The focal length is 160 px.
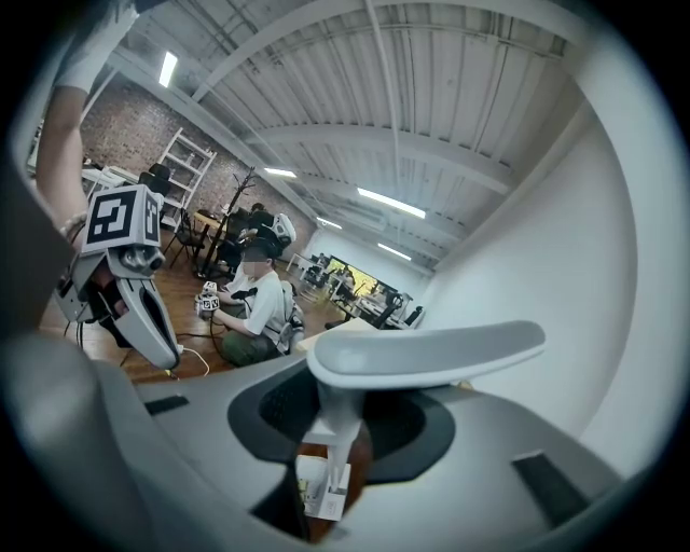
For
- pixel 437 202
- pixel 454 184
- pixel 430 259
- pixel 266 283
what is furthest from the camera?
pixel 430 259

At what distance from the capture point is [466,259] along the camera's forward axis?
235.1cm

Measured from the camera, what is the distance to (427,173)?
84.52 inches

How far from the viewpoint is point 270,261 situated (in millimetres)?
1064

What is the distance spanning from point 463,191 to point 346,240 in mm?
3560

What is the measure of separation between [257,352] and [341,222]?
15.796ft

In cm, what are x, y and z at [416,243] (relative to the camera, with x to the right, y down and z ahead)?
(214.6, -88.5, 453.1)

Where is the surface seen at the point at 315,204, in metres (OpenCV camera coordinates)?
(-0.978, -2.332, 5.220)

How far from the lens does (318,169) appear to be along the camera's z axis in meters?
3.793

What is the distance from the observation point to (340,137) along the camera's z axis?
1.977 m

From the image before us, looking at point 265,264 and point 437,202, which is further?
point 437,202

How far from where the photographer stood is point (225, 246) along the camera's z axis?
2.154 meters

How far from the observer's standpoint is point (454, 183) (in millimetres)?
2019

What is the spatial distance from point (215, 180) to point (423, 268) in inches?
250.86

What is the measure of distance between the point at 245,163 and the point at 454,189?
17.739 feet

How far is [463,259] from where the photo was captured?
256.1 cm

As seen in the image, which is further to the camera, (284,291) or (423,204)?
(423,204)
